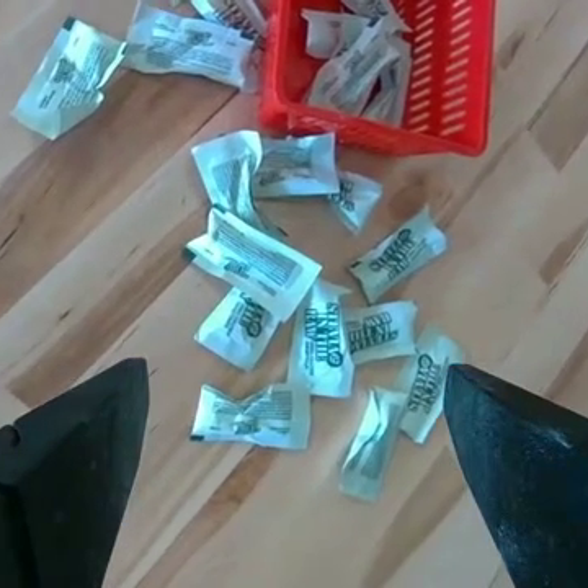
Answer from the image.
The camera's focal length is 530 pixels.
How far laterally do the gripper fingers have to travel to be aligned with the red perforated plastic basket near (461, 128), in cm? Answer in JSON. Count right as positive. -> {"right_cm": 9.3}
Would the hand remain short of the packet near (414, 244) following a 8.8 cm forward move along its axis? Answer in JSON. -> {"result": true}
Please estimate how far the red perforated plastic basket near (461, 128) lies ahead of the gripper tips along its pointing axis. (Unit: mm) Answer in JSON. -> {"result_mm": 185}
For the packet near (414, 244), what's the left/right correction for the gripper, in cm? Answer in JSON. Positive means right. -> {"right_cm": 7.9}
